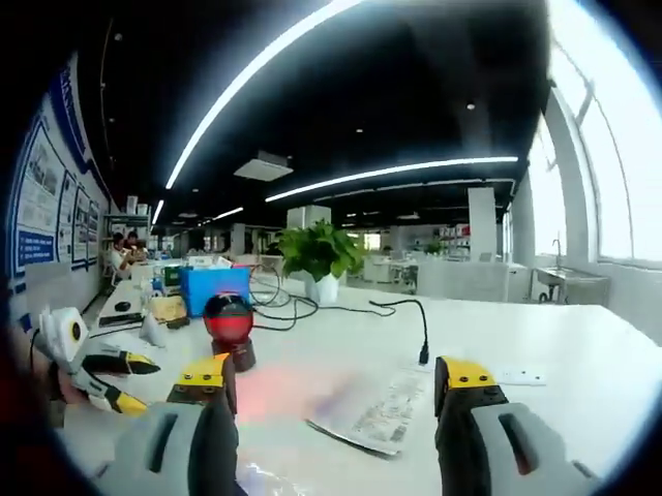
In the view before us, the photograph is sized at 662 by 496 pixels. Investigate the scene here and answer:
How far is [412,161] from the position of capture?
3669mm

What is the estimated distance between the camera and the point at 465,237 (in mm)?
4804

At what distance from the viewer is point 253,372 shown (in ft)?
1.044

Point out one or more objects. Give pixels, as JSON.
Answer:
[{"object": "table", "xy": [559, 351]}]

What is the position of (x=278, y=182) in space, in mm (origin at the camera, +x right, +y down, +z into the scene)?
(-1499, -1668, 4679)

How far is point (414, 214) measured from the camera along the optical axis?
16.892 ft

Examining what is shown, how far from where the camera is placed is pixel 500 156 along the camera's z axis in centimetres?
287.5

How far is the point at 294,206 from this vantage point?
219.02 inches

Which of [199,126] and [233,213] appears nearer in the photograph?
[199,126]

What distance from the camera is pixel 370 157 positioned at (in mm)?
3671

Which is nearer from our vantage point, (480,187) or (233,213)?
(480,187)

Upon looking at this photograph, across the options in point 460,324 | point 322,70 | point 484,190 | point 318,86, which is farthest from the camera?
point 484,190

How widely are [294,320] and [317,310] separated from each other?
0.135 metres

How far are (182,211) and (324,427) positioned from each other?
730.3 centimetres

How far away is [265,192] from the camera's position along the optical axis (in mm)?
5098

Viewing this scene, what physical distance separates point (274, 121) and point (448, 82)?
232.6 centimetres

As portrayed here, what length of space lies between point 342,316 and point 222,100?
98.90 inches

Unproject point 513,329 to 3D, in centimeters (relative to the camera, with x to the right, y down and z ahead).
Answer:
(46.0, 20.2, 44.0)
